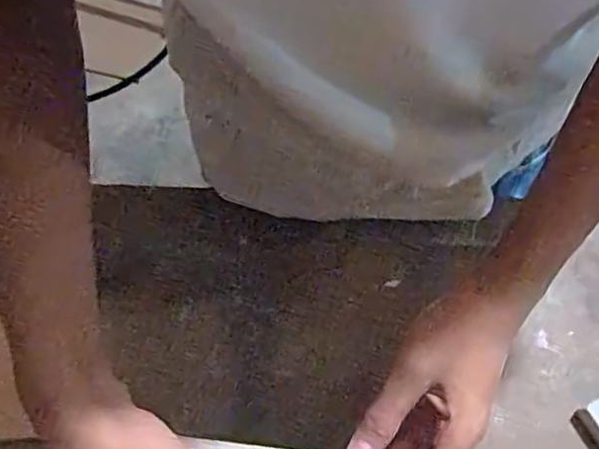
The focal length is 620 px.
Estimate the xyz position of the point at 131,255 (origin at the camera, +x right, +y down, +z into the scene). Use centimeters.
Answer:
(-13.5, 2.7, 50.3)

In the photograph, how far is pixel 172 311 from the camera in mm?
502

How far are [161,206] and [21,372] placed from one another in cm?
24.4

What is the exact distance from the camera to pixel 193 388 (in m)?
0.481

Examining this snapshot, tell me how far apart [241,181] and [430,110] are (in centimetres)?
19.2

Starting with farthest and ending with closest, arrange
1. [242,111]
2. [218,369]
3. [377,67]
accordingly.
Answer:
[218,369]
[242,111]
[377,67]

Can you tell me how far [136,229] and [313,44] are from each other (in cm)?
27.1

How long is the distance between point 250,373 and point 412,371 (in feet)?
0.628

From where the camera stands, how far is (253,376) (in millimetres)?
494

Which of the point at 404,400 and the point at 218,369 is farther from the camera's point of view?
the point at 218,369

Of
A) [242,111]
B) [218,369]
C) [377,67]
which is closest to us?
[377,67]

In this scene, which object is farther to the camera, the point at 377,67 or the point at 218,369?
the point at 218,369

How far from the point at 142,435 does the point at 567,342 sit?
0.350m

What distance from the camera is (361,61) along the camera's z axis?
0.311 meters

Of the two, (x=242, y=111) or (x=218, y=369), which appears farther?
(x=218, y=369)

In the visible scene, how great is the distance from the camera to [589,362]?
48.3 cm

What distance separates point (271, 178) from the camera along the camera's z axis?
492 mm

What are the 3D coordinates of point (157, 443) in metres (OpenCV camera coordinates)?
(-0.073, 0.112, 0.307)

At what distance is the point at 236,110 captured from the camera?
42.7 centimetres

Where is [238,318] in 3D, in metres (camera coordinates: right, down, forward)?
(-0.051, 0.080, 0.510)

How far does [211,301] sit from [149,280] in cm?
5.2

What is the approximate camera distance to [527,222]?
359 mm

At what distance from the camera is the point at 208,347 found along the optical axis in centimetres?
49.7
